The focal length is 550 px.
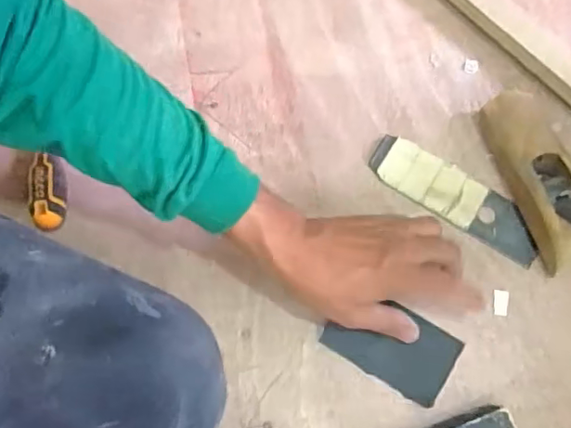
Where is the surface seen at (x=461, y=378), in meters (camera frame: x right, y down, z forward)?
(0.155, 0.145, 0.480)

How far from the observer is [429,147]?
0.537 metres

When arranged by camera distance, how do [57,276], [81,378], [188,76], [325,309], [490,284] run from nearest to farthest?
[81,378], [57,276], [325,309], [490,284], [188,76]

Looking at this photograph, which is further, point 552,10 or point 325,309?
point 552,10

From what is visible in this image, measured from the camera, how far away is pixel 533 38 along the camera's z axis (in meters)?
0.555

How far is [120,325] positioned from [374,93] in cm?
33.7

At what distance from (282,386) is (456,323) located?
165mm

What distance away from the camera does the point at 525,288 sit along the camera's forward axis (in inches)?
19.77

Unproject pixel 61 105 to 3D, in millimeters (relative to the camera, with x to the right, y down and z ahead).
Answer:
(-142, -69, 345)

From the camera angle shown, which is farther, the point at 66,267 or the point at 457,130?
the point at 457,130

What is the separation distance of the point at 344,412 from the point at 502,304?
17.4 centimetres

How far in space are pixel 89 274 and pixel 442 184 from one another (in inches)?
12.91

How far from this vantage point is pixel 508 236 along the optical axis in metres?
0.510

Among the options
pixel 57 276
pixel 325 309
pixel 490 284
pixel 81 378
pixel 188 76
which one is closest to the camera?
pixel 81 378

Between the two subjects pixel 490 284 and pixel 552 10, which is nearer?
pixel 490 284

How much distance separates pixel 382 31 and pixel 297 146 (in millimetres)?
156

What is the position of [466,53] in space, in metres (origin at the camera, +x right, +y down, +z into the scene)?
(0.183, -0.162, 0.563)

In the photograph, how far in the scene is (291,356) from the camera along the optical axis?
0.480 metres

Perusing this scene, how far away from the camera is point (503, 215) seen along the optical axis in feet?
1.690

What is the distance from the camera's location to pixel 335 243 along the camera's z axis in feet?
1.417

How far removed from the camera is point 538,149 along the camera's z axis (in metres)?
0.501

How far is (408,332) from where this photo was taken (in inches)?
18.58

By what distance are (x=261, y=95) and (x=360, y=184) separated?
0.134 meters
